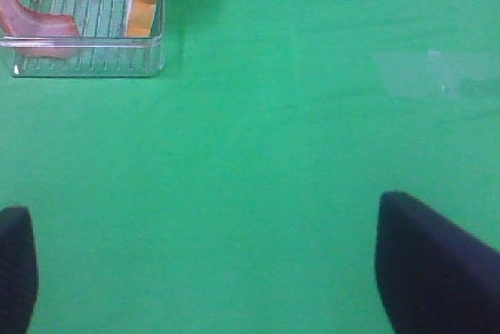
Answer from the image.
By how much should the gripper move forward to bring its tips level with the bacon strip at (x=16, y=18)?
~35.6 centimetres
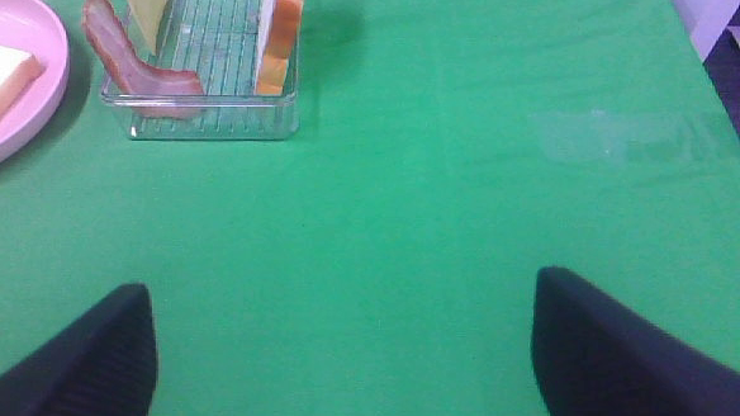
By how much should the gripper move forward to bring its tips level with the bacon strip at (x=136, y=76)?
~35.7 centimetres
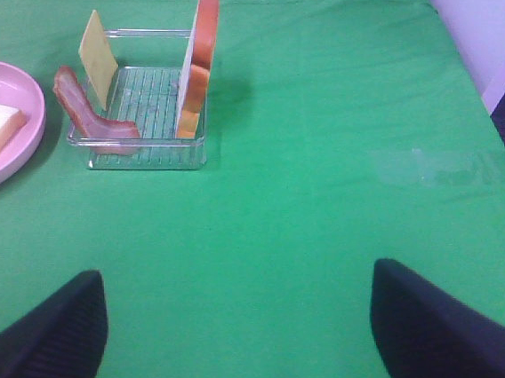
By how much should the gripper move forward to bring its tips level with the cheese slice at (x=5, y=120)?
~36.8 centimetres
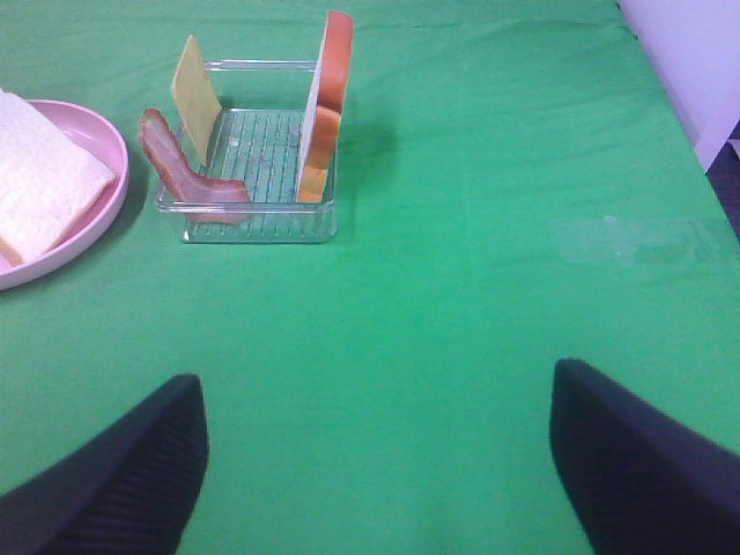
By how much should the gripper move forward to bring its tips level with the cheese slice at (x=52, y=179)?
~36.4 centimetres
